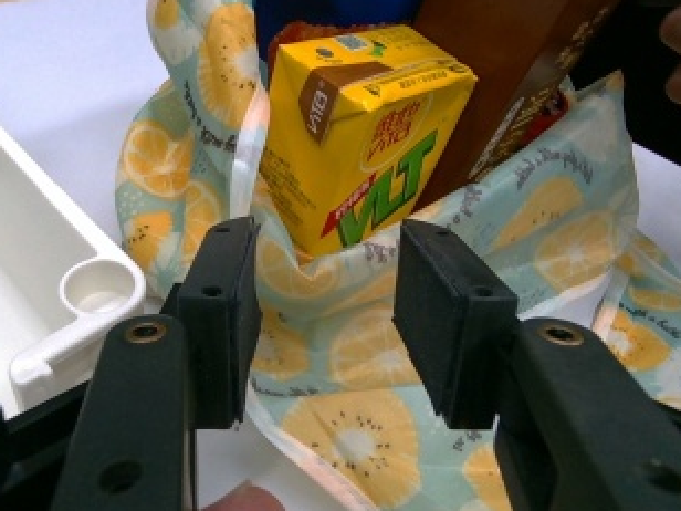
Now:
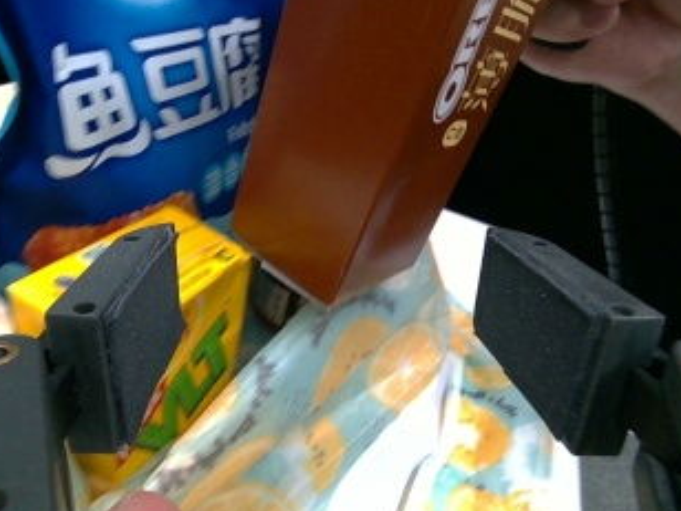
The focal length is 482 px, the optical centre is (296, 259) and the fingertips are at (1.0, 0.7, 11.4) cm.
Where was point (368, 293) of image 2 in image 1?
[569, 151]
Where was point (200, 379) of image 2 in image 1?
[394, 193]
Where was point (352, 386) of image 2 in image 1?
[522, 252]
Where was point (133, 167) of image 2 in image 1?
out of view
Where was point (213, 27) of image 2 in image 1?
out of view
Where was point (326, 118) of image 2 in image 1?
out of view
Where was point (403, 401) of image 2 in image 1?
[566, 283]
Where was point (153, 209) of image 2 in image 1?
[389, 24]
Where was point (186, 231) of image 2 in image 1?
[421, 43]
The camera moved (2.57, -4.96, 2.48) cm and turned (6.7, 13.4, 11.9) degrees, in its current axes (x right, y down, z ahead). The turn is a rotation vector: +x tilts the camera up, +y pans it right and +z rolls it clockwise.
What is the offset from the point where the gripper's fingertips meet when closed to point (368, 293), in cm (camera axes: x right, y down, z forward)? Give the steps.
In image 1: (569, 151)
Lens distortion: small
Without the rotation = (569, 151) rotated by (-6.7, -13.4, -11.9) degrees = (413, 179)
Shift in y = 179 - 293 = -114 px
Pixels from centre = 179 - 259 = -80 px
Depth = (focal length × move down - pixels from centre × move ahead) / shift = (482 × (-4.96) - (-80) × 2.48) / (-114) = (-2390.72 - (-198.4)) / (-114) = -2192.32 / (-114) = 19.2 cm
Right of the camera = (x - centre x) × depth / focal length = (368 - 296) × 19.2 / 482 = 2.9 cm
Down from the camera = (y - centre y) × depth / focal length = (293 - 259) × 19.2 / 482 = 1.4 cm
Offset = (right, down, depth) - fingertips = (2.9, 1.4, 19.2) - (1.0, 0.7, 11.4) = (1.9, 0.7, 7.8) cm
Between the fingers? no
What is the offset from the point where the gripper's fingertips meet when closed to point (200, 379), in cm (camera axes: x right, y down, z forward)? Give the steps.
In image 1: (394, 193)
Lens distortion: small
Without the rotation = (394, 193) rotated by (-6.7, -13.4, -11.9) degrees = (271, 244)
Shift in y = 244 - 379 = -135 px
Pixels from centre = 244 - 259 = -15 px
Depth = (focal length × move down - pixels from centre × move ahead) / shift = (482 × (-4.96) - (-15) × 2.48) / (-135) = (-2390.72 - (-37.2)) / (-135) = -2353.52 / (-135) = 17.4 cm
Right of the camera = (x - centre x) × depth / focal length = (200 - 296) × 17.4 / 482 = -3.5 cm
Down from the camera = (y - centre y) × depth / focal length = (379 - 259) × 17.4 / 482 = 4.3 cm
Offset = (right, down, depth) - fingertips = (-3.5, 4.3, 17.4) - (1.0, 0.7, 11.4) = (-4.5, 3.6, 6.0) cm
Between the fingers? no
